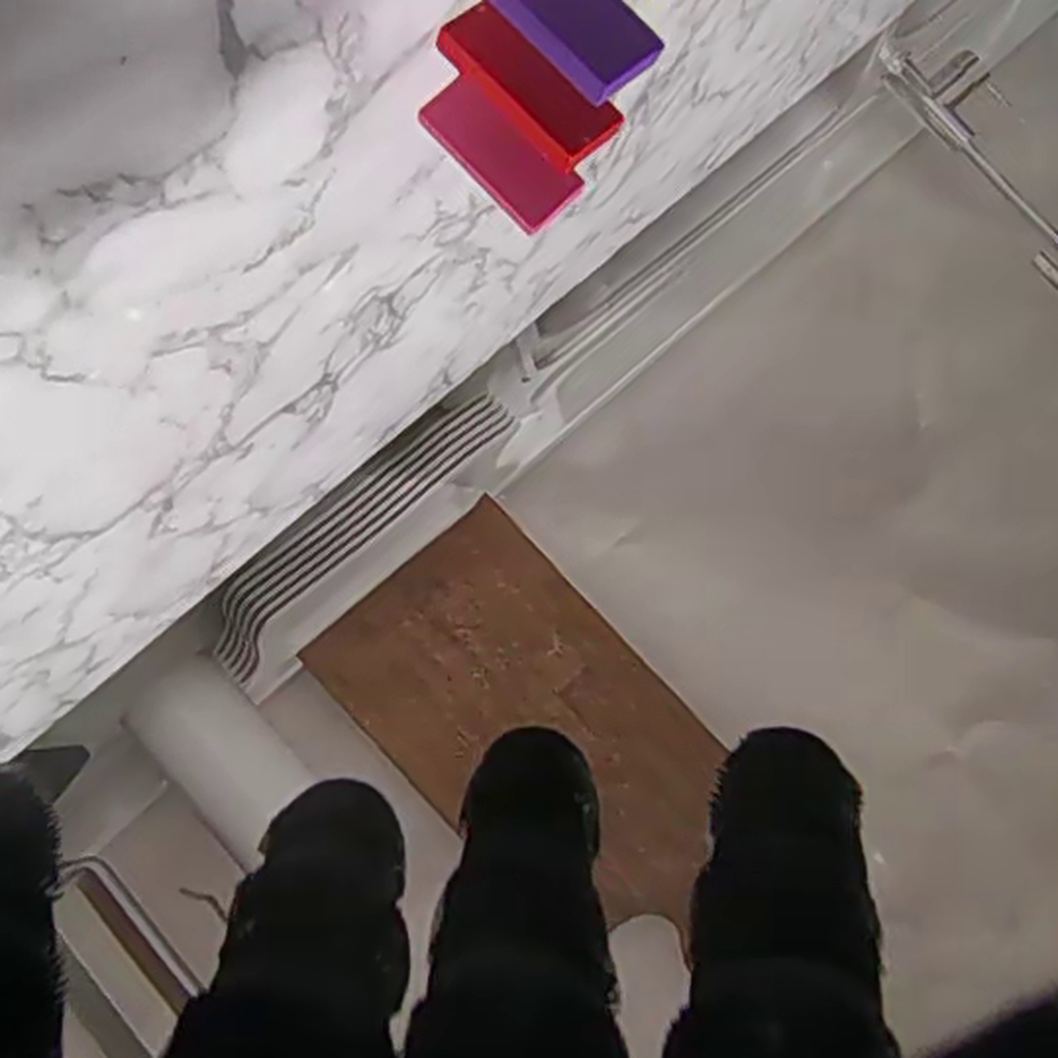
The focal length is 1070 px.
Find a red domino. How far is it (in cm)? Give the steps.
Location: (530, 97)
Endpoints: (449, 22), (597, 146)
Span in pixels = sqrt((597 - 449)^2 + (146 - 22)^2) = 193 px
True span ≈ 4.5 cm
Depth = focal length * true span / span in pixels = 1070 * 4.5 / 193 = 24.9 cm
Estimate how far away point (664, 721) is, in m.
0.687
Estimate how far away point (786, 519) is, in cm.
74.6
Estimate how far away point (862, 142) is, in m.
0.880
